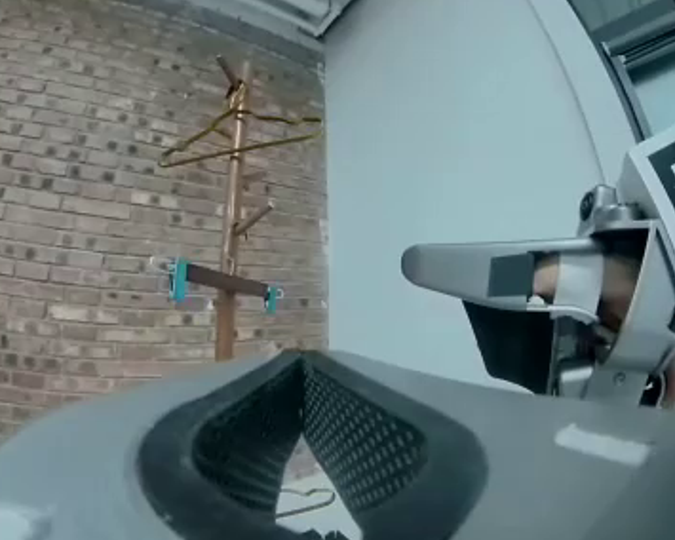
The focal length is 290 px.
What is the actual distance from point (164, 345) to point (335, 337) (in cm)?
67.4

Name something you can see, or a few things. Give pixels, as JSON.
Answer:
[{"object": "low hanger", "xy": [234, 282]}]

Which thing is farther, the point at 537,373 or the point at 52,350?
the point at 52,350

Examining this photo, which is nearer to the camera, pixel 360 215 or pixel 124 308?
pixel 124 308

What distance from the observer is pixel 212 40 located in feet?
3.113

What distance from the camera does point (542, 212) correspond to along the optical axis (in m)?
0.634

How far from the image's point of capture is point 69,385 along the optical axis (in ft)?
2.163

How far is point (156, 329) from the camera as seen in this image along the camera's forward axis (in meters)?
0.844

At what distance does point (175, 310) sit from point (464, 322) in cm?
89.9

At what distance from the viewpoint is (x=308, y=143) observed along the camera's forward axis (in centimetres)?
126.0

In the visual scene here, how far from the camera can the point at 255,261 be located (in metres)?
1.076

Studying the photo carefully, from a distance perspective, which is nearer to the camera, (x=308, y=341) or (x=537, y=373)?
(x=537, y=373)

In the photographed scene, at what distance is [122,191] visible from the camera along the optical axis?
0.769 meters

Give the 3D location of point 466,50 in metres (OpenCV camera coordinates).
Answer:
(0.447, -0.681, 0.737)

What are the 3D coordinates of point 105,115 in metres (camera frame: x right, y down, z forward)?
(-0.809, -0.521, 0.709)

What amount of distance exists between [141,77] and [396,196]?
108.3 centimetres

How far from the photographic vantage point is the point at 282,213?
115.7 cm

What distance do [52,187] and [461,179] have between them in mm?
1287
